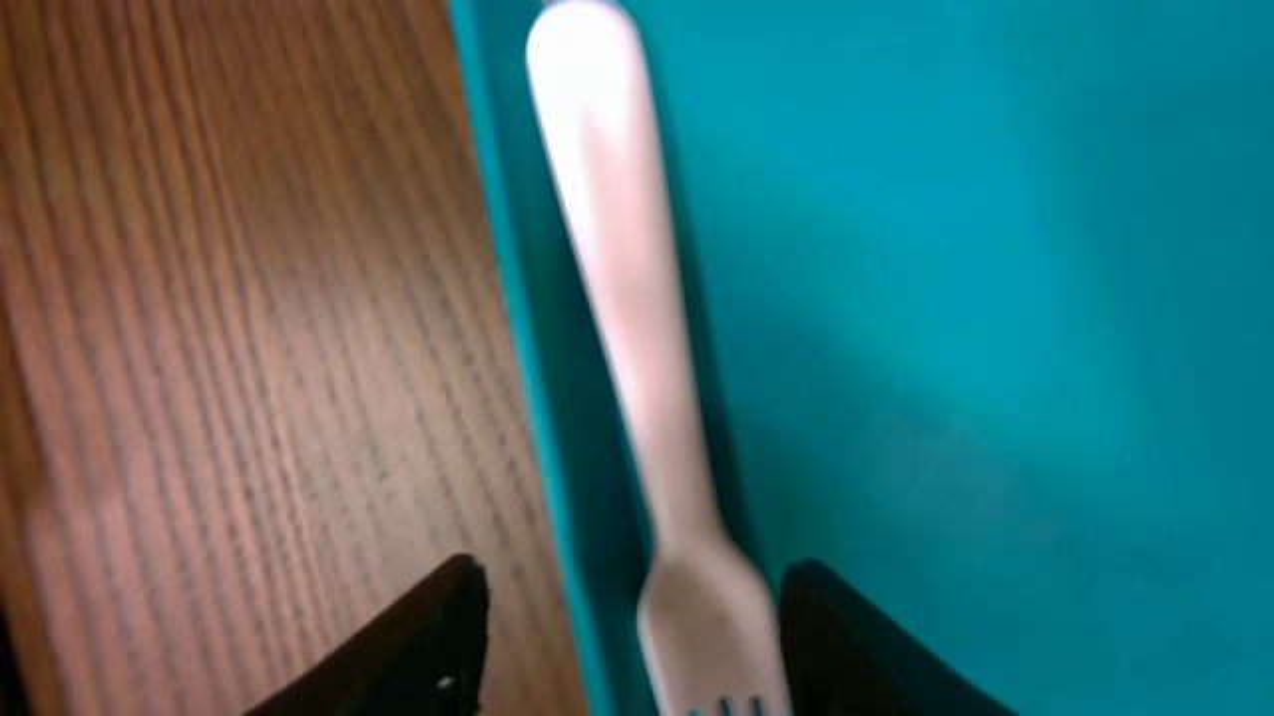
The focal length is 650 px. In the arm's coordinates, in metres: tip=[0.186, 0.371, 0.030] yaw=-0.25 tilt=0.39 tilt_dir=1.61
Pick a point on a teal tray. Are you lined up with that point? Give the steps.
Teal tray: pixel (970, 170)
Going straight down, the gripper lands at: (648, 528)
Error right in the picture ≈ 0.059 m
Error up in the picture ≈ 0.069 m
Picture right, in the arm's axes = (cos(yaw), sin(yaw)) = (cos(-0.25), sin(-0.25)) = (0.969, -0.247)
Picture up, in the arm's axes = (-sin(yaw), cos(yaw)) = (0.247, 0.969)
Move = error right · picture right + error up · picture up = 0.059 · (0.969, -0.247) + 0.069 · (0.247, 0.969) = (0.074, 0.052) m
Goal = tip + move = (0.186, 0.371) + (0.074, 0.052) = (0.260, 0.423) m
Distance to move = √(0.074² + 0.052²) = 0.090 m
Lined up (within 0.02 m)? 0.090 ≥ 0.02, so no
